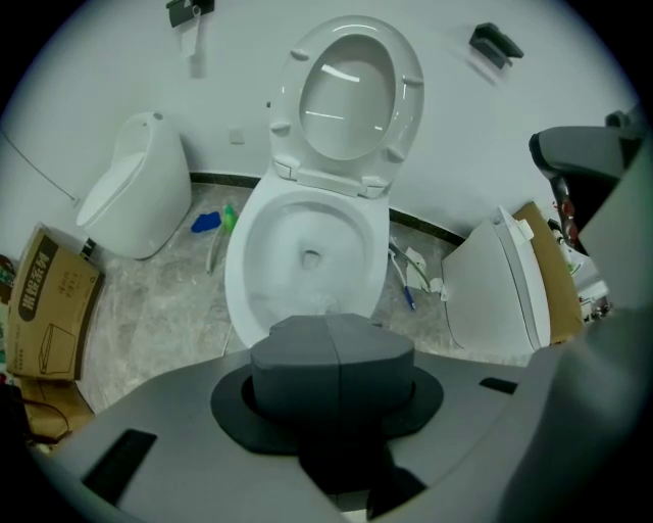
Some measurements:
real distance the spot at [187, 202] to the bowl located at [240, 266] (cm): 90.1
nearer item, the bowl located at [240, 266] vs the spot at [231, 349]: bowl located at [240, 266]
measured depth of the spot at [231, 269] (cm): 26.0
